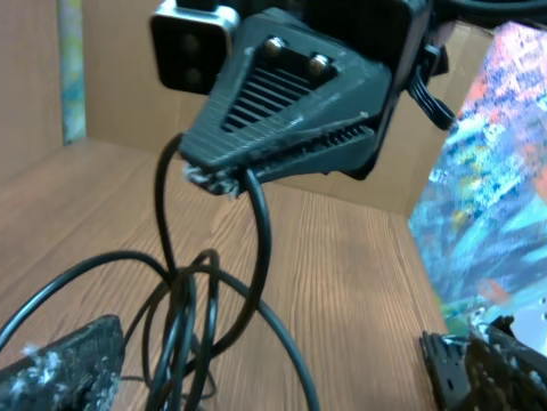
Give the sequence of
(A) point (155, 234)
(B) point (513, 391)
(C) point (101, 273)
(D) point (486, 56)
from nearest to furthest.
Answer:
(B) point (513, 391), (C) point (101, 273), (A) point (155, 234), (D) point (486, 56)

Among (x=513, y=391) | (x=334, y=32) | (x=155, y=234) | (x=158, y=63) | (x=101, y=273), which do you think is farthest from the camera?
(x=155, y=234)

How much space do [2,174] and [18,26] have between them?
0.246m

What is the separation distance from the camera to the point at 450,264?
3.172 ft

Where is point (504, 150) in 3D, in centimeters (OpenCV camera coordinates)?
(52.6, -12.6, 80.2)

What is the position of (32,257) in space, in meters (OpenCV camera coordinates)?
(-0.339, 0.073, 0.546)

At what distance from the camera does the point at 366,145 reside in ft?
0.523

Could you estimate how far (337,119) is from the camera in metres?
0.137

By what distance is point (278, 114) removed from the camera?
130 mm

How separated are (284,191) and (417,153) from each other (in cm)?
31.7

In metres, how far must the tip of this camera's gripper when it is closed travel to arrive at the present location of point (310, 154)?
0.070

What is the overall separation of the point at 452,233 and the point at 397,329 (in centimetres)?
46.3

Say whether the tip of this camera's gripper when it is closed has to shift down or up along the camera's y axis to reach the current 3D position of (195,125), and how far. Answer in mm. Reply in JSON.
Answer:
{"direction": "up", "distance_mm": 61}

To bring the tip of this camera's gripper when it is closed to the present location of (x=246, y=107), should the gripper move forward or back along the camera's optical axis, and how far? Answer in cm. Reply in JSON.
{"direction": "forward", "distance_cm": 4.3}

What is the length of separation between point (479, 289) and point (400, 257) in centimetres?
43.3

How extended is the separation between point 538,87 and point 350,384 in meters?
0.709

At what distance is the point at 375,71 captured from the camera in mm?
137

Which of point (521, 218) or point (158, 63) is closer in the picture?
point (158, 63)

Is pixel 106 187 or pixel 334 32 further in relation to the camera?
pixel 106 187

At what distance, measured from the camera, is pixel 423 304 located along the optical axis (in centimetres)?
62.5

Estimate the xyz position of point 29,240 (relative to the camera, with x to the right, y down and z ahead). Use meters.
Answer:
(-0.360, 0.051, 0.573)

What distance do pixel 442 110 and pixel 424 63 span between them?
2.9 cm

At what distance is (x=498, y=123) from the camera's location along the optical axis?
776 mm

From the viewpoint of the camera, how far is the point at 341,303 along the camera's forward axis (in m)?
0.588

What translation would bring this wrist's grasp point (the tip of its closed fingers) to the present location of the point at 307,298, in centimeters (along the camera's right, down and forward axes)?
(4.8, 11.3, 48.9)

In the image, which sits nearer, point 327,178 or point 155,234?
point 155,234

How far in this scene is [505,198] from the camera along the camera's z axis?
0.855 m
